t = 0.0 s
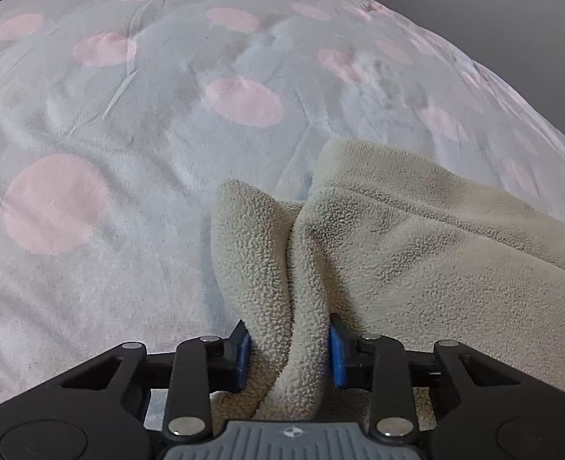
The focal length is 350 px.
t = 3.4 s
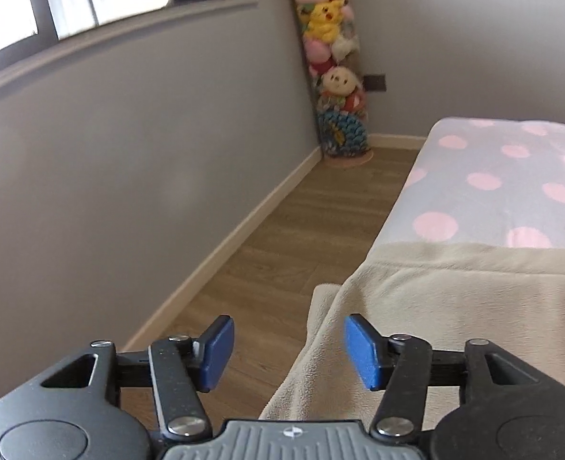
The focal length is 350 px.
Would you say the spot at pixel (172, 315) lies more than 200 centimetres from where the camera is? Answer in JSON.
{"answer": false}
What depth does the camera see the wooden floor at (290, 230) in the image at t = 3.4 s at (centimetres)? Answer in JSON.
{"answer_cm": 141.3}
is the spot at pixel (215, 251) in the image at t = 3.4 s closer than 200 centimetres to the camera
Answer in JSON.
{"answer": true}
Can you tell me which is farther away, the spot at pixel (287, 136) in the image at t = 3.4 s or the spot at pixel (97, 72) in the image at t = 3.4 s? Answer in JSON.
{"answer": "spot at pixel (287, 136) in the image at t = 3.4 s"}
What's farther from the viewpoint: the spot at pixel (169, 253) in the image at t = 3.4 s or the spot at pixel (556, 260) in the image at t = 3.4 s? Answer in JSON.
{"answer": "spot at pixel (169, 253) in the image at t = 3.4 s"}
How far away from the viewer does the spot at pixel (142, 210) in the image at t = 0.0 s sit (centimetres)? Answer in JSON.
{"answer_cm": 19.4}
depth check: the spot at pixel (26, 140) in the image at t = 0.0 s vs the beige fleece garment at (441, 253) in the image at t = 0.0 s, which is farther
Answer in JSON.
{"answer": "spot at pixel (26, 140) in the image at t = 0.0 s"}
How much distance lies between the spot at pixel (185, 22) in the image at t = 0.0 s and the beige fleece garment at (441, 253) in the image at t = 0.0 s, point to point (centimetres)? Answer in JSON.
{"answer_cm": 37.1}
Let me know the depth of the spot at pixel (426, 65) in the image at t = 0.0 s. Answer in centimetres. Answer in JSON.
{"answer_cm": 53.8}
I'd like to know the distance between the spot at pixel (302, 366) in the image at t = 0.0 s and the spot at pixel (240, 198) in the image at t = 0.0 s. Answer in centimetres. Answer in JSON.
{"answer_cm": 7.7}
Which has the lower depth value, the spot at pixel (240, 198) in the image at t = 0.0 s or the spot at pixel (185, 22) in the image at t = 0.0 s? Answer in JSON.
{"answer": "spot at pixel (240, 198) in the image at t = 0.0 s"}
